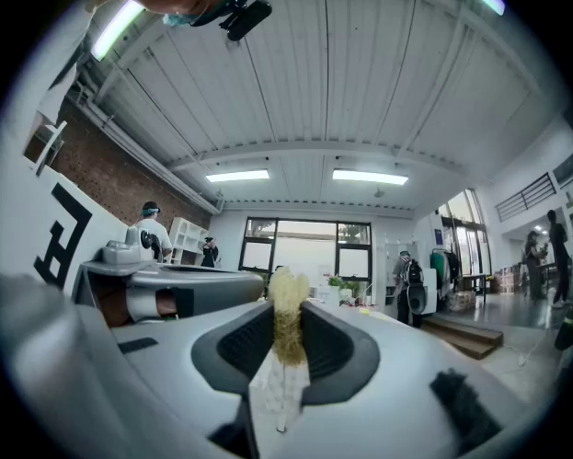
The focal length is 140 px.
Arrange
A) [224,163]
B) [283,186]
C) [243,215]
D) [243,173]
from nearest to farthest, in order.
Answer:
[243,173] < [224,163] < [283,186] < [243,215]

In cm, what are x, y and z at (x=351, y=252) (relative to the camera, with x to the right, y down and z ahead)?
(173.4, 60.8, 342.1)

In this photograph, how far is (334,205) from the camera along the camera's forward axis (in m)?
3.474

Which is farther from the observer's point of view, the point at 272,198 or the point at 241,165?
the point at 272,198

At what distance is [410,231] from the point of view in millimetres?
3033

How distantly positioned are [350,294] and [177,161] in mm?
4903

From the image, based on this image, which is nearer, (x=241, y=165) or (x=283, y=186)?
(x=241, y=165)

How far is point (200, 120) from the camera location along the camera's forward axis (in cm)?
152.3

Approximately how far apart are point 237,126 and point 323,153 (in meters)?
1.290

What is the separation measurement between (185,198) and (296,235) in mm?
3094

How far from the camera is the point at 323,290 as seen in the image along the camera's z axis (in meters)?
2.706

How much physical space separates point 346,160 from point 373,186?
3.290 feet

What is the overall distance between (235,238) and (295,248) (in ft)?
5.575

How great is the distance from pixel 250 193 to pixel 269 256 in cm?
174.1

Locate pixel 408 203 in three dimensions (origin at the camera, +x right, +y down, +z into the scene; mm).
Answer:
(3198, -699, 2872)

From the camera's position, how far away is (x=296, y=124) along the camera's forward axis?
1.607 m

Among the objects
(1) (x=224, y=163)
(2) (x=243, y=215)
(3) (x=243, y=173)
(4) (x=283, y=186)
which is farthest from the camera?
(2) (x=243, y=215)

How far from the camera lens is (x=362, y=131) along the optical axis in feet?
4.936

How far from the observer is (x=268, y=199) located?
144.99 inches

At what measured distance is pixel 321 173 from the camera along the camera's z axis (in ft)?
8.166

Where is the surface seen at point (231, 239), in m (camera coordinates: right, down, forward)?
(-1.569, 0.284, 3.775)

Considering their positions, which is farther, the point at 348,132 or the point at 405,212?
the point at 405,212

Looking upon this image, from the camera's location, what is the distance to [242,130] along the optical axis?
5.703 feet
